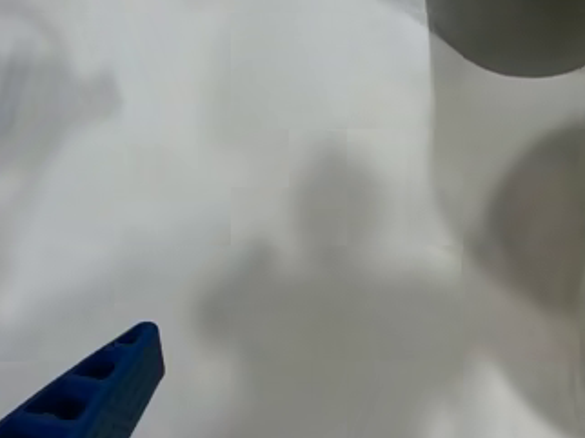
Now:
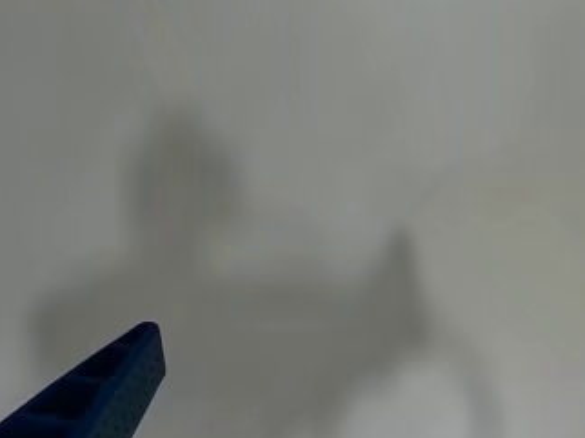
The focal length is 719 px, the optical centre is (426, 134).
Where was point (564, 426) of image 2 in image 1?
out of view
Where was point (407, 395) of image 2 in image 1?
out of view
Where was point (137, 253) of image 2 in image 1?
out of view
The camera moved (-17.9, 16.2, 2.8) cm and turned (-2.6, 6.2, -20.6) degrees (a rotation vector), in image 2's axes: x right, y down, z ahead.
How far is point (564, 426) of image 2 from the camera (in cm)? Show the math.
Same point in image 1: out of view, so can't triangulate
Estimated depth ≈ 36.4 cm
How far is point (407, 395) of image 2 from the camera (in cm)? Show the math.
Same point in image 1: out of view, so can't triangulate
Estimated depth ≈ 36.0 cm
